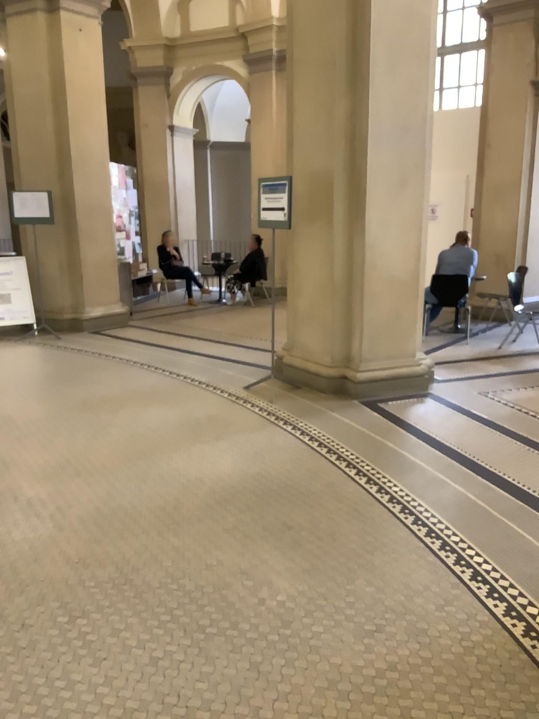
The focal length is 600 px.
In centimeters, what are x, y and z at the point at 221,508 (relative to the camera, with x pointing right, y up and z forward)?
(-26, -81, 322)

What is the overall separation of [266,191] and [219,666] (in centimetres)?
370

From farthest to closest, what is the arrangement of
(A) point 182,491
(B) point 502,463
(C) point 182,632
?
1. (B) point 502,463
2. (A) point 182,491
3. (C) point 182,632

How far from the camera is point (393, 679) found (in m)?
2.04

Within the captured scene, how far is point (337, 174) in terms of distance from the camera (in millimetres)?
4969

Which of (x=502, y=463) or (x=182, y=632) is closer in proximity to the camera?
(x=182, y=632)

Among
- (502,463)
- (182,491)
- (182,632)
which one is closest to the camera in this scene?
(182,632)

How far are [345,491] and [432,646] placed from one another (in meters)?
1.26

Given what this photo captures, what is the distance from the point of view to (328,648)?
2.19 meters

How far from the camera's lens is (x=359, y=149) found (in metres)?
4.81

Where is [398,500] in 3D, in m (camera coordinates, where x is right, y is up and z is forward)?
(0.70, -0.78, 3.30)

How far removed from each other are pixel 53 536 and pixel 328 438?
6.41 ft

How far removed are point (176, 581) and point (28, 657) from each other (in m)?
0.64

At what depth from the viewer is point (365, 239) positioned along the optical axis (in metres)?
4.84

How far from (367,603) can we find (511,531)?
0.97m

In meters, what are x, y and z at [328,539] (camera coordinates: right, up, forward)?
(0.28, -0.88, 2.91)

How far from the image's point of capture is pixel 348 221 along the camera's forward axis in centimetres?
497

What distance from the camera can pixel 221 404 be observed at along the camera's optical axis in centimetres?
489

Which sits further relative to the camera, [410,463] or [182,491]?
[410,463]

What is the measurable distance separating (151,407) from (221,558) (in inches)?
88.8

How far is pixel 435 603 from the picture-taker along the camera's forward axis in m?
2.43

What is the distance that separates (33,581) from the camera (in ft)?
8.51
